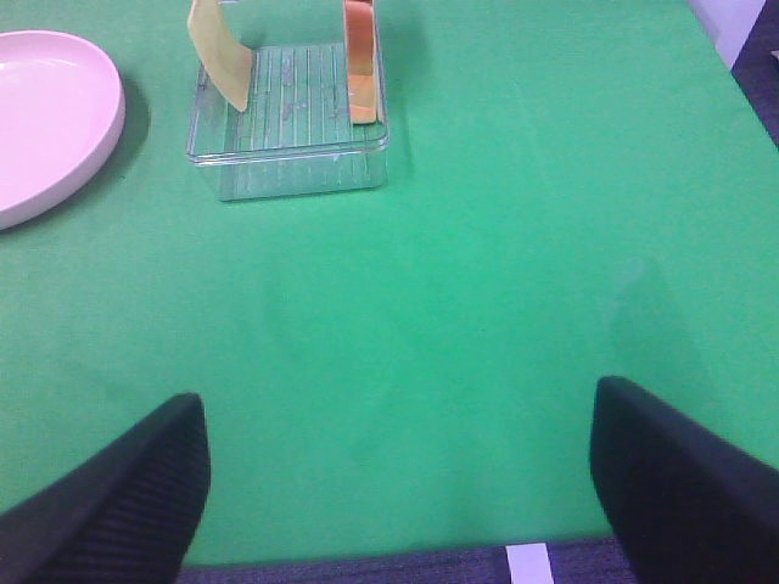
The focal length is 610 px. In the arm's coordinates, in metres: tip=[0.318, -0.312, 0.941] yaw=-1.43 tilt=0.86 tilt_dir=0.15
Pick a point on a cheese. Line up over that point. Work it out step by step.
Cheese: pixel (218, 55)
Where the gripper would land: (380, 534)
Gap right in the picture: about -0.125 m
Gap up in the picture: about 0.338 m
Picture right, in the arm's axes = (cos(yaw), sin(yaw)) = (cos(-1.43), sin(-1.43)) = (0.140, -0.990)
Picture up, in the arm's axes = (-sin(yaw), cos(yaw)) = (0.990, 0.140)
Move = gap right * picture right + gap up * picture up = -0.125 * (0.140, -0.990) + 0.338 * (0.990, 0.140) = (0.317, 0.171) m
Goal = tip + move = (0.318, -0.312) + (0.317, 0.171) = (0.635, -0.141) m
Length of the move = sqrt(0.317^2 + 0.171^2) = 0.360 m
Lined up already (within 0.02 m)? 0.360 >= 0.02, so no
